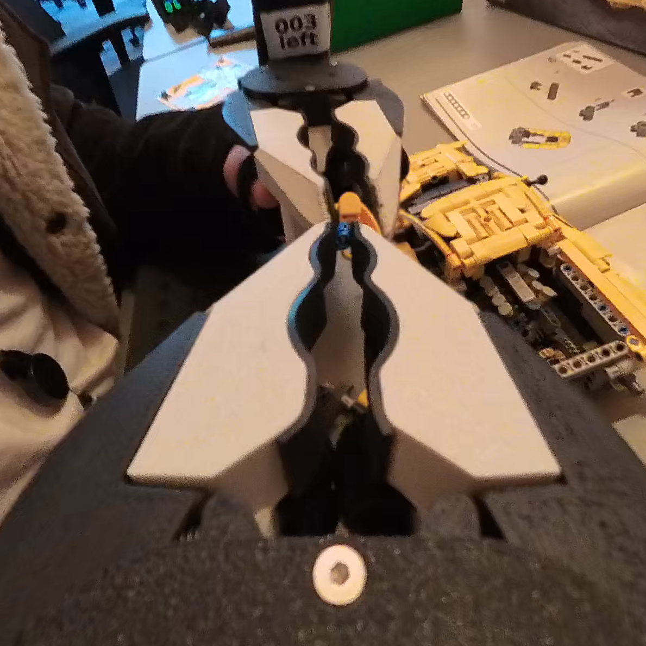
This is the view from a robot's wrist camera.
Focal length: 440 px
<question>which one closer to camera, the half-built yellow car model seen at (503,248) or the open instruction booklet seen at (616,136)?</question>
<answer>the half-built yellow car model</answer>
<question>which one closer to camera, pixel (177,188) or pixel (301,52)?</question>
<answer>pixel (301,52)</answer>
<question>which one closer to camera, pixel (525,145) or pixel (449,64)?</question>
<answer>pixel (525,145)</answer>
